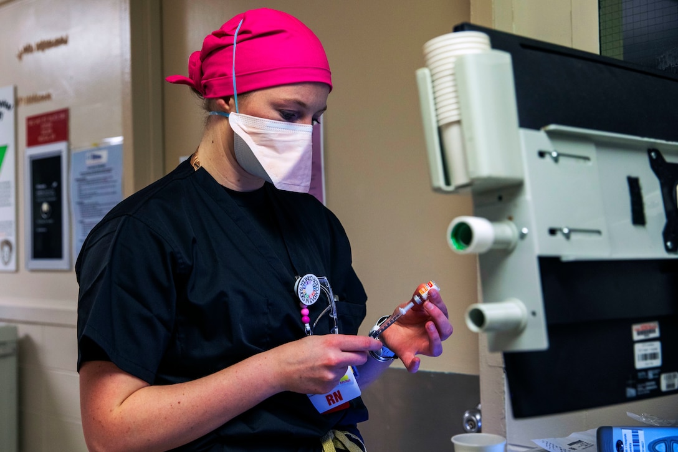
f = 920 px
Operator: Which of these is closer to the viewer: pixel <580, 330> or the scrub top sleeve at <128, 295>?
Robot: pixel <580, 330>
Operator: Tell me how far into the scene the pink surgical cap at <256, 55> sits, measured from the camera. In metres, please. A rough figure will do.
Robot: 1.3 metres
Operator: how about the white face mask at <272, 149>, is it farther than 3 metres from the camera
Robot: no
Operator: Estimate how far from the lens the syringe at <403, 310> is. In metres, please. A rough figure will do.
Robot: 1.3 metres
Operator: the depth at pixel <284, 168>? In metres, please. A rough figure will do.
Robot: 1.3 metres
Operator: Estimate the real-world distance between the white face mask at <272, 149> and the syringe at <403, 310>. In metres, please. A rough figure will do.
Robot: 0.3 metres
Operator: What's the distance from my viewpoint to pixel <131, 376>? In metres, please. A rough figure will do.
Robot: 1.2 metres
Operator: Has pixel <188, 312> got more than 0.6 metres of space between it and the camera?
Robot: yes
